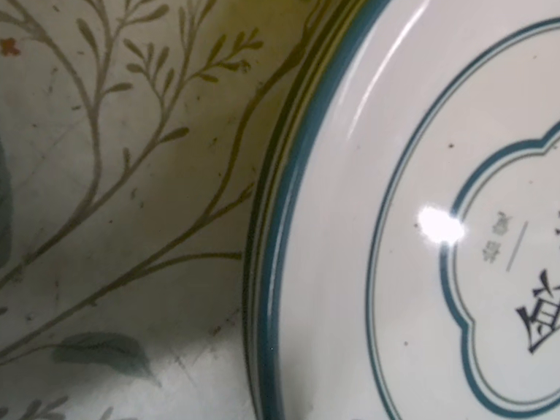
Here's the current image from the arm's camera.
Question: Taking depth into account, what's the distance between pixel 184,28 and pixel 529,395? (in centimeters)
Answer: 14

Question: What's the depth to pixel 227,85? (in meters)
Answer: 0.12

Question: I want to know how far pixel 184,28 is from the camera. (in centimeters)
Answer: 12

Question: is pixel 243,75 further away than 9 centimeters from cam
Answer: Yes

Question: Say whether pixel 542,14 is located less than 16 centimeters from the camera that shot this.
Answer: Yes

